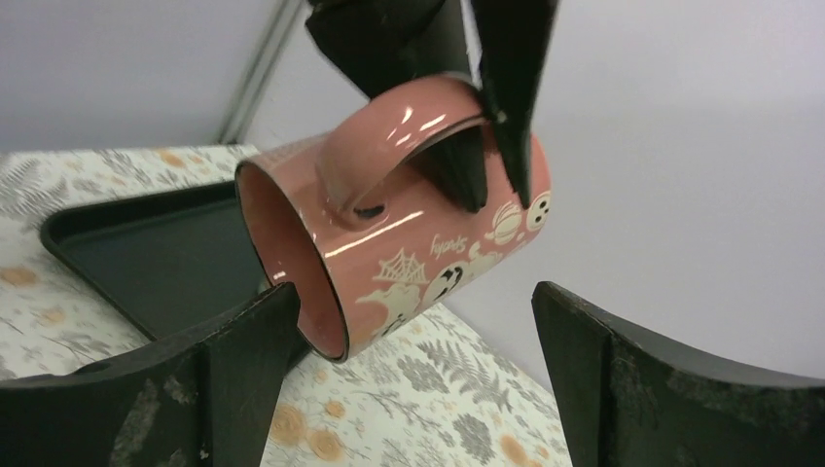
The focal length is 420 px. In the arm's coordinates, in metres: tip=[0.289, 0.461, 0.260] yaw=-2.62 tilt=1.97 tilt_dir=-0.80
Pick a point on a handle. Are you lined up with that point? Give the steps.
Handle: at (428, 107)
Spot straight below the gripper: (414, 289)
Gap right in the picture ≈ -0.030 m (measured parallel to the ground, though from here the point appears right of the landing spot)
Gap up in the picture ≈ -0.016 m (measured parallel to the ground, though from here the point appears above the landing spot)
Picture right, in the arm's axes = (cos(yaw), sin(yaw)) = (cos(-2.62), sin(-2.62)) = (-0.867, -0.498)
Picture up, in the arm's axes = (-sin(yaw), cos(yaw)) = (0.498, -0.867)
Move = gap right × picture right + gap up × picture up = -0.030 × (-0.867, -0.498) + (-0.016) × (0.498, -0.867) = (0.018, 0.029) m
Target = tip + move = (0.289, 0.461) + (0.018, 0.029) = (0.307, 0.490) m
Distance to move = √(0.018² + 0.029²) = 0.034 m
Lined up (within 0.02 m)? 0.034 ≥ 0.02, so no
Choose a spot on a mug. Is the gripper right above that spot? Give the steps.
Mug: at (362, 233)
Spot straight below the gripper: (414, 289)
Gap right in the picture ≈ -0.027 m
Gap up in the picture ≈ -0.007 m (measured parallel to the ground, though from here the point appears above the landing spot)
Picture right, in the arm's axes = (cos(yaw), sin(yaw)) = (cos(-2.62), sin(-2.62)) = (-0.867, -0.498)
Picture up, in the arm's axes = (-sin(yaw), cos(yaw)) = (0.498, -0.867)
Move = gap right × picture right + gap up × picture up = -0.027 × (-0.867, -0.498) + (-0.007) × (0.498, -0.867) = (0.020, 0.020) m
Target = tip + move = (0.289, 0.461) + (0.020, 0.020) = (0.309, 0.481) m
Distance to move = √(0.020² + 0.020²) = 0.028 m
Lined up (within 0.02 m)? 0.028 ≥ 0.02, so no
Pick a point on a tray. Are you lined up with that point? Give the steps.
Tray: at (159, 250)
Spot straight below the gripper: (414, 289)
Gap right in the picture ≈ -0.171 m
Gap up in the picture ≈ 0.250 m
Picture right, in the arm's axes = (cos(yaw), sin(yaw)) = (cos(-2.62), sin(-2.62)) = (-0.867, -0.498)
Picture up, in the arm's axes = (-sin(yaw), cos(yaw)) = (0.498, -0.867)
Move = gap right × picture right + gap up × picture up = -0.171 × (-0.867, -0.498) + 0.250 × (0.498, -0.867) = (0.273, -0.132) m
Target = tip + move = (0.289, 0.461) + (0.273, -0.132) = (0.562, 0.329) m
Distance to move = √(0.273² + (-0.132)²) = 0.303 m
Lined up (within 0.02 m)? 0.303 ≥ 0.02, so no
